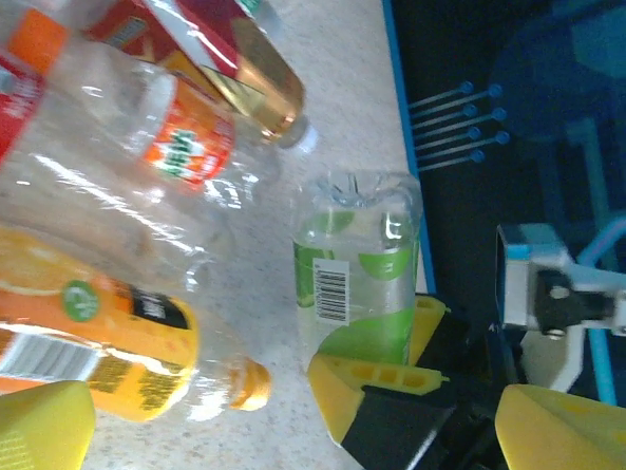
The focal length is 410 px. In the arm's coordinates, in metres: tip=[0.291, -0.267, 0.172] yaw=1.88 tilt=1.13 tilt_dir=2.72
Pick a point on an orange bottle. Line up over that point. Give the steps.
Orange bottle: pixel (89, 338)
Spot straight below the gripper: (9, 380)
Error right in the picture: about 0.003 m
Error up in the picture: about 0.017 m
Picture right, in the arm's axes = (cos(yaw), sin(yaw)) = (cos(1.88), sin(1.88)) = (-0.304, 0.953)
Picture up, in the arm's axes = (-sin(yaw), cos(yaw)) = (-0.953, -0.304)
Move = error right * picture right + error up * picture up = 0.003 * (-0.304, 0.953) + 0.017 * (-0.953, -0.304) = (-0.017, -0.002) m
Goal = tip + move = (0.291, -0.267) + (-0.017, -0.002) = (0.274, -0.269) m
Distance to move = sqrt((-0.017)^2 + (-0.002)^2) = 0.017 m
Lined up to begin with (within 0.02 m)? 0.017 < 0.02, so yes
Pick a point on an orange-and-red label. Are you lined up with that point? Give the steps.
Orange-and-red label: pixel (162, 137)
Spot straight below the gripper: (9, 380)
Error right in the picture: about 0.035 m
Error up in the picture: about 0.123 m
Picture right, in the arm's axes = (cos(yaw), sin(yaw)) = (cos(1.88), sin(1.88)) = (-0.304, 0.953)
Picture up, in the arm's axes = (-sin(yaw), cos(yaw)) = (-0.953, -0.304)
Move = error right * picture right + error up * picture up = 0.035 * (-0.304, 0.953) + 0.123 * (-0.953, -0.304) = (-0.128, -0.004) m
Goal = tip + move = (0.291, -0.267) + (-0.128, -0.004) = (0.163, -0.271) m
Distance to move = sqrt((-0.128)^2 + (-0.004)^2) = 0.128 m
Lined up (within 0.02 m)? 0.128 >= 0.02, so no
